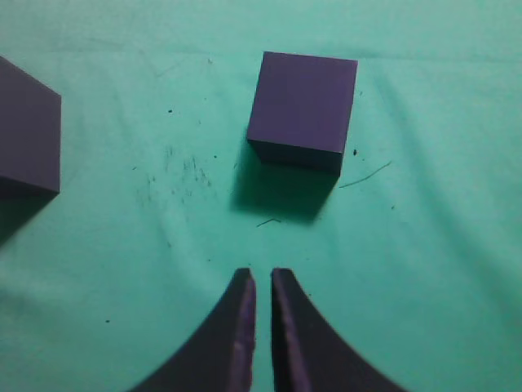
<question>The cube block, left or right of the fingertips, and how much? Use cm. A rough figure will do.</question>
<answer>right by 3 cm</answer>
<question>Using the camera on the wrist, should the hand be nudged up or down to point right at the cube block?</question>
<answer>up</answer>
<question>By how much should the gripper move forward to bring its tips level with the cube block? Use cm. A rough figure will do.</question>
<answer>about 13 cm</answer>
